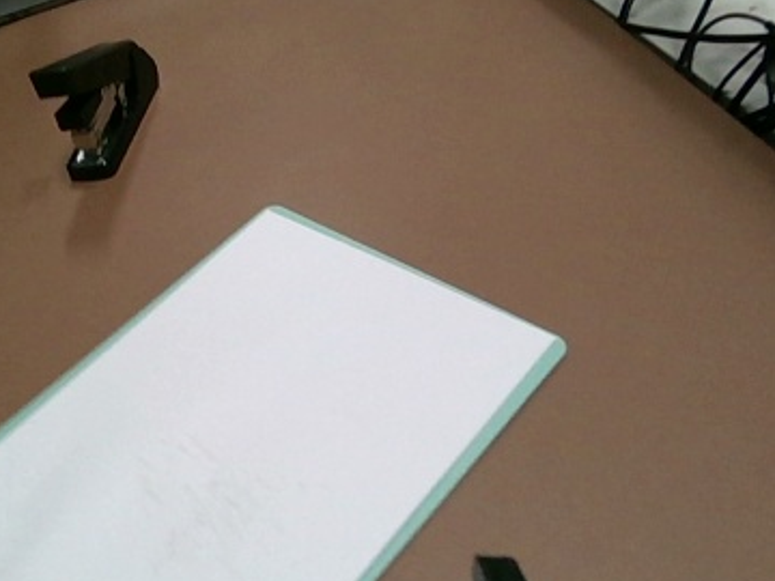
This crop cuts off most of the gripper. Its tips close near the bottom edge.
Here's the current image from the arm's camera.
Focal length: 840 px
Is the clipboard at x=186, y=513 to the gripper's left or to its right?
left
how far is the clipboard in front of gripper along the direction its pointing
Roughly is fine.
approximately 227 mm
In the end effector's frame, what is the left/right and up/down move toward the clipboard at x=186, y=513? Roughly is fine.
left: 36 mm and down: 83 mm
